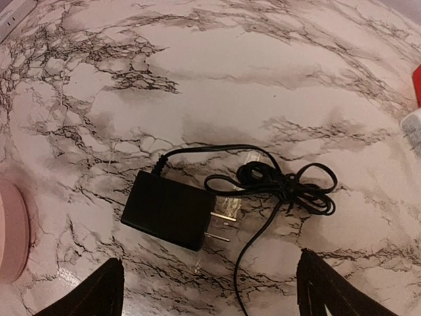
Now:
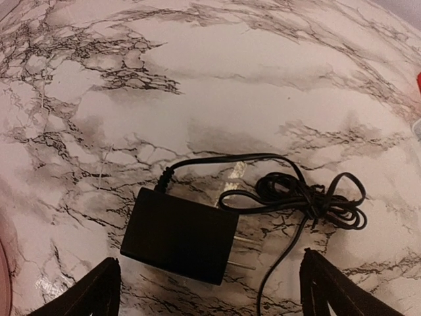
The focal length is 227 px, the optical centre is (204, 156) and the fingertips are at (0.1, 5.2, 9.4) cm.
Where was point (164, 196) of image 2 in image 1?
[158, 178]
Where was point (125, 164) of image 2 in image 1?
[131, 152]
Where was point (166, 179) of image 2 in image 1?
[161, 164]
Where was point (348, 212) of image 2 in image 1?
[318, 199]
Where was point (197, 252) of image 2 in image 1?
[180, 223]
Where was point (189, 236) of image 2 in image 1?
[174, 209]
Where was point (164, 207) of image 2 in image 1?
[156, 186]
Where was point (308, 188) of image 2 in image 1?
[282, 176]
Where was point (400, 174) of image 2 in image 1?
[383, 168]
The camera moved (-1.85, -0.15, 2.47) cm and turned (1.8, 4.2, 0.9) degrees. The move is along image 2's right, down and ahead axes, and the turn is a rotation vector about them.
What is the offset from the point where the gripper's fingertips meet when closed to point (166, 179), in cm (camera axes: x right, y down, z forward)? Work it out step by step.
Same point in image 1: (161, 164)
Lens distortion: small
Without the rotation = (161, 164) rotated by (-1.8, -4.2, -0.9) degrees = (144, 172)
Disparity in x = 144 − 166 = -22 px
Pixels from centre = 144 − 204 = -60 px
Depth = (focal length × move right − pixels from centre × move ahead) / disparity = (227 × (-1.85) − (-60) × 2.47) / (-22) = (-419.95 − (-148.2)) / (-22) = -271.75 / (-22) = 12.4 cm
Right of the camera = (x − centre x) × depth / focal length = (166 − 204) × 12.4 / 227 = -2.1 cm
Down from the camera = (y − centre y) × depth / focal length = (179 − 156) × 12.4 / 227 = 1.3 cm
Offset = (right, down, depth) − fingertips = (-2.1, 1.3, 12.4) − (0.1, 5.2, 9.4) = (-2.2, -3.9, 3.0) cm
If I closed now, would that point be between the fingertips? no
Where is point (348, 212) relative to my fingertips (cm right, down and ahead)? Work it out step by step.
Same point in image 1: (318, 199)
Lens distortion: too large to triangulate
Depth by eye ≈ 11.5 cm
Right of the camera ≈ 8.6 cm
Down from the camera ≈ 3.4 cm
Offset = (right, down, depth) − fingertips = (8.6, 3.4, 11.5) − (0.1, 5.2, 9.4) = (8.5, -1.8, 2.1) cm
If I closed now, would that point be between the fingertips? no
